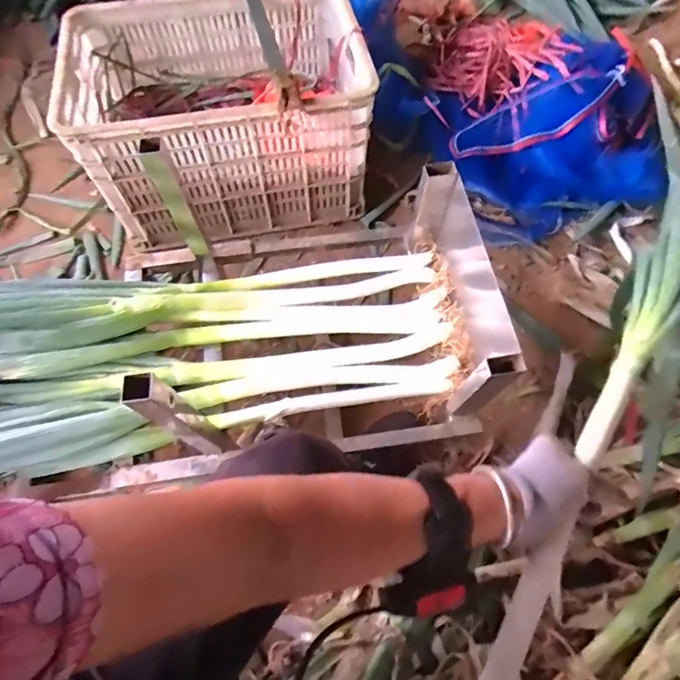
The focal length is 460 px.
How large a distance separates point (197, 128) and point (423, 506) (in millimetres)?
662

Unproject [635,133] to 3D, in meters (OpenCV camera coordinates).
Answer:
(0.661, -0.462, 1.015)

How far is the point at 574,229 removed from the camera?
3.155 feet

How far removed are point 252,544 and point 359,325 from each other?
432 millimetres

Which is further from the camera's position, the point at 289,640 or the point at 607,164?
the point at 607,164

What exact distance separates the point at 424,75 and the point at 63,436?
1095mm

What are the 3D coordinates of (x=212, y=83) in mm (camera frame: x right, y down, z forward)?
(-254, -514, 911)

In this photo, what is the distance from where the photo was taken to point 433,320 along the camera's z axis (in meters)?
0.648

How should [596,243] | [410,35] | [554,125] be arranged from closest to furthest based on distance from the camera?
1. [596,243]
2. [554,125]
3. [410,35]

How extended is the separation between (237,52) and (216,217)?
0.334 m

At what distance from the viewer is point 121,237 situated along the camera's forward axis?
0.936 m

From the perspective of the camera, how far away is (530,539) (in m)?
0.355

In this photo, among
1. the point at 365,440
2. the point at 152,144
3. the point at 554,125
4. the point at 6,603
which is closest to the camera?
the point at 6,603

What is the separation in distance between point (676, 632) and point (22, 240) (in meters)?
1.277

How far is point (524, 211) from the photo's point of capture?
97.6 centimetres

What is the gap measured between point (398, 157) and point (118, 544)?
975mm

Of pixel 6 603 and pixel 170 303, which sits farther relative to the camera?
pixel 170 303

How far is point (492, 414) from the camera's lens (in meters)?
0.791

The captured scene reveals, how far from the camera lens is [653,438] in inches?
26.74

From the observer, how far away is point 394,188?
3.300 feet

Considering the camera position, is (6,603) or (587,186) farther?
(587,186)

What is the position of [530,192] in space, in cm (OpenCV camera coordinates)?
(41.2, -31.8, 98.3)

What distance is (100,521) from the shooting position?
0.225 metres
